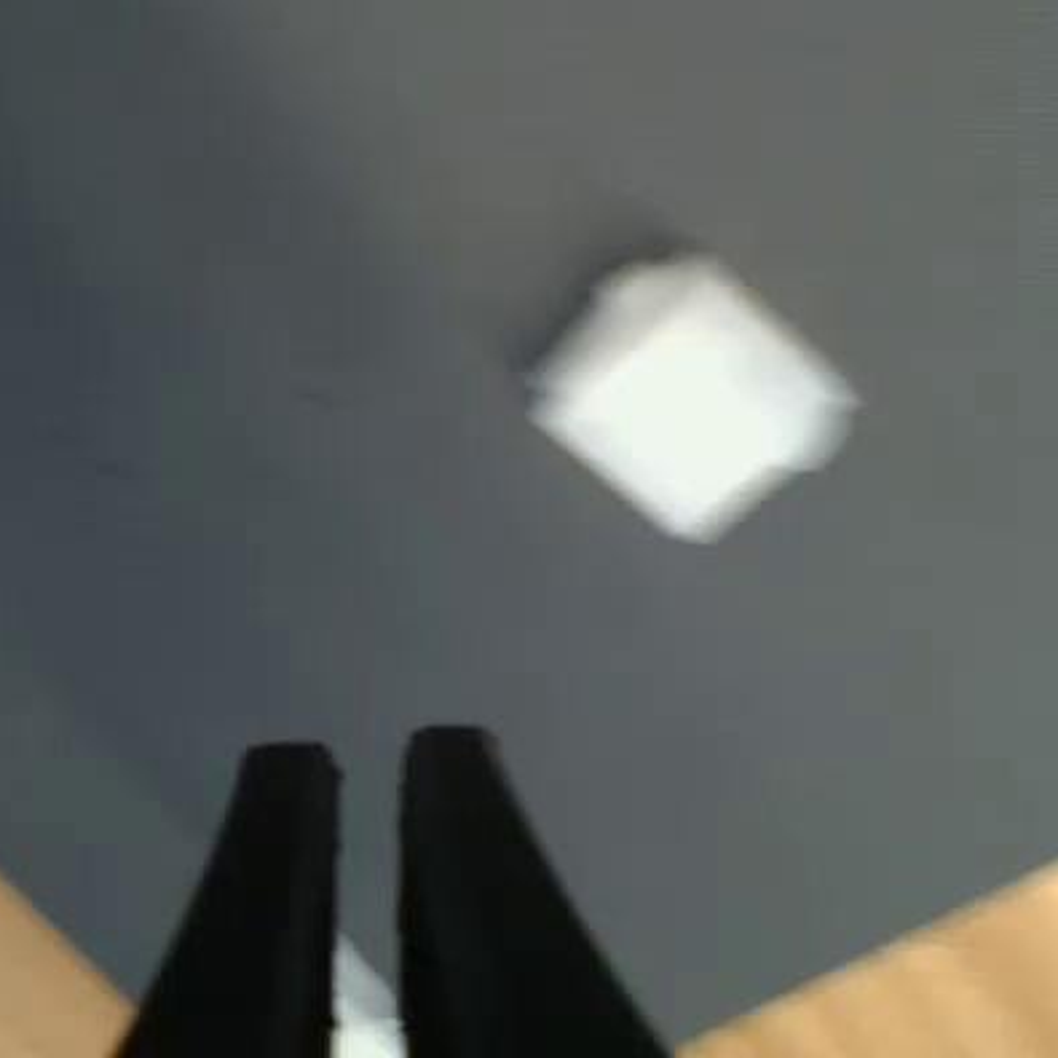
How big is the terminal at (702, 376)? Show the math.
Actual size ≈ 2.7 cm
Endpoints: (605, 483), (768, 306)
Size in the image = √((768 − 605)² + (483 − 306)²) = 241 px
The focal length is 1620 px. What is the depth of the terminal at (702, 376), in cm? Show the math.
Depth = focal length × actual size / size in the image = 1620 × 2.7 / 241 = 18.1 cm
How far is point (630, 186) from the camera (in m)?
0.176
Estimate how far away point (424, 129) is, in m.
0.173
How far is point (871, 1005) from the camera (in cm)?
23.0
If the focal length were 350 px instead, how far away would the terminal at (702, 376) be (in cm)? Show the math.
Depth = focal length × actual size / size in the image = 350 × 2.7 / 241 = 3.9 cm
